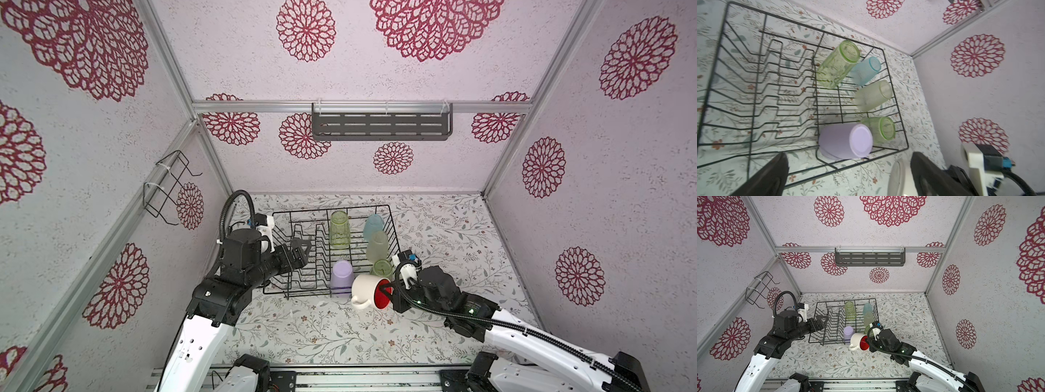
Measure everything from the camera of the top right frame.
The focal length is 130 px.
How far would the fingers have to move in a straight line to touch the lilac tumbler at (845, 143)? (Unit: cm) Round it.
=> About 18 centimetres
